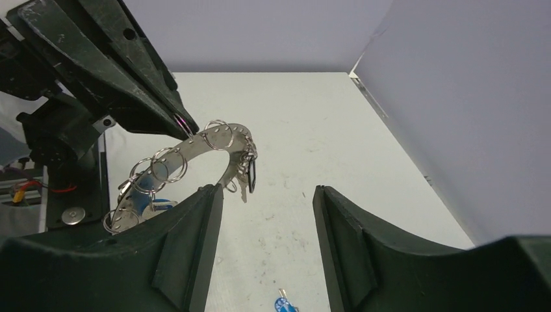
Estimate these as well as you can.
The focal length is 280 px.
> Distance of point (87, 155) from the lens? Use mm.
roughly 428 mm
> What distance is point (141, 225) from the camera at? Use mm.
roughly 89 mm
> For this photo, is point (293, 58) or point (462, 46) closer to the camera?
point (462, 46)
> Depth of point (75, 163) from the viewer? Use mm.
roughly 379 mm
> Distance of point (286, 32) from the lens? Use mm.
roughly 737 mm
